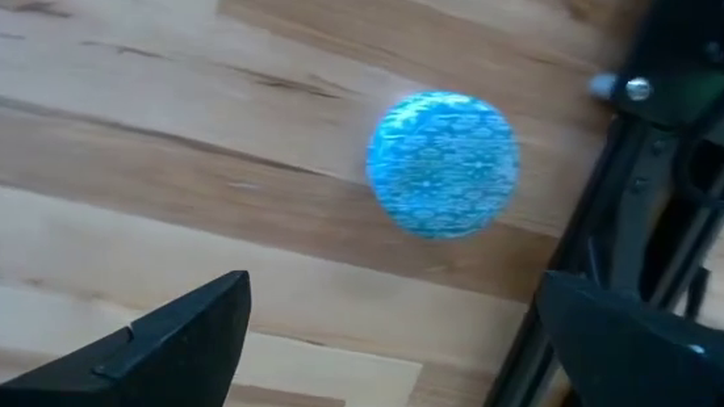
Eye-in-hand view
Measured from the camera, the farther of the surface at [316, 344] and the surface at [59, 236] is the surface at [316, 344].
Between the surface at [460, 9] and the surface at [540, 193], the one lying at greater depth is the surface at [540, 193].
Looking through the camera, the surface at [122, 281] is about 217 mm away.
